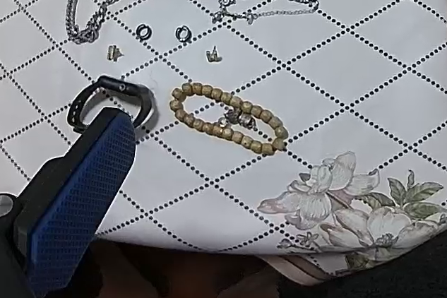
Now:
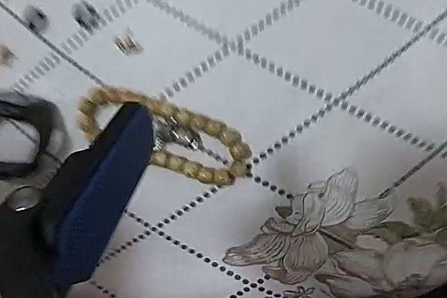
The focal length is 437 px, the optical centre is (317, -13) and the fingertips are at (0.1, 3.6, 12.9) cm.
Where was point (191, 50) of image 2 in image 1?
[255, 65]
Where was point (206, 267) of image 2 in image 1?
[245, 213]
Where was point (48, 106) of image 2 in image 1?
[147, 91]
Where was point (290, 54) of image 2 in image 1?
[320, 74]
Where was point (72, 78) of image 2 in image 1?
[167, 74]
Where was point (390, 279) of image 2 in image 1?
[371, 235]
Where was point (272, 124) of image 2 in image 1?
[304, 118]
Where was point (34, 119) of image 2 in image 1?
[138, 99]
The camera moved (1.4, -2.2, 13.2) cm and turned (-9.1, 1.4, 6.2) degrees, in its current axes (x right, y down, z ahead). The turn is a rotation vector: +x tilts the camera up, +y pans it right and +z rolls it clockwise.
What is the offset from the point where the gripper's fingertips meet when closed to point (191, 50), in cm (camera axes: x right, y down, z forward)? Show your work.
In image 1: (255, 65)
Lens distortion: too large to triangulate
Depth ≈ 23.1 cm
Right of the camera ≈ -6.9 cm
Down from the camera ≈ 3.5 cm
Offset = (right, down, depth) - fingertips = (-6.9, 3.5, 23.1) - (0.1, 3.6, 12.9) = (-7.0, -0.1, 10.2) cm
If I closed now, would that point be between the fingertips? no
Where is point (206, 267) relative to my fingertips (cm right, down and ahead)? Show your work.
In image 1: (245, 213)
Lens distortion: too large to triangulate
Depth ≈ 19.9 cm
Right of the camera ≈ -6.1 cm
Down from the camera ≈ 15.5 cm
Offset = (right, down, depth) - fingertips = (-6.1, 15.5, 19.9) - (0.1, 3.6, 12.9) = (-6.2, 11.9, 7.0) cm
If I closed now, would that point be between the fingertips? no
